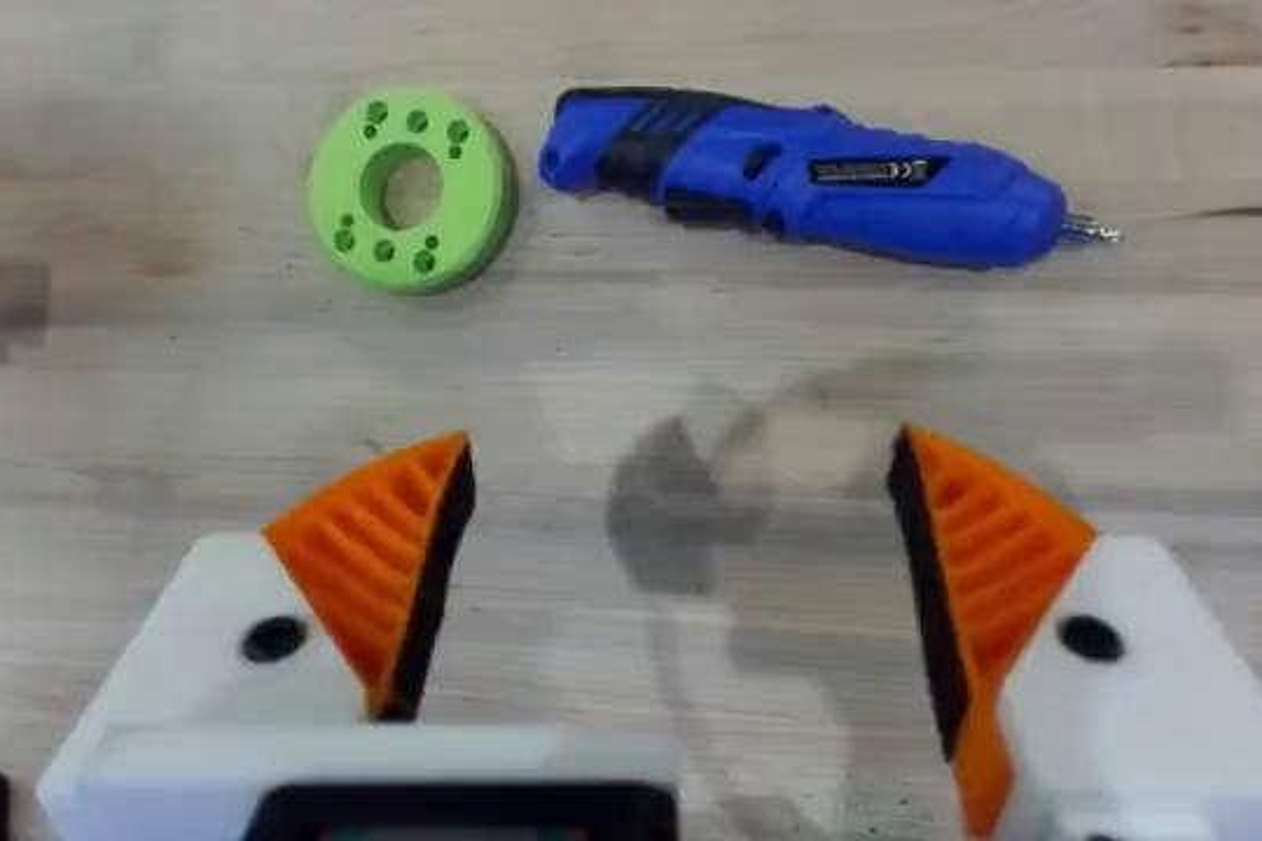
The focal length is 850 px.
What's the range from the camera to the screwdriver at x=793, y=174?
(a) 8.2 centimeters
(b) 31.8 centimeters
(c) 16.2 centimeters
(b) 31.8 centimeters
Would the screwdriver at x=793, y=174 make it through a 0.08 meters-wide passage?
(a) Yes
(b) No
(a) Yes
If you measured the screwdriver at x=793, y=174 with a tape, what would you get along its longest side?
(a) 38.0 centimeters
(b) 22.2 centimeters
(b) 22.2 centimeters
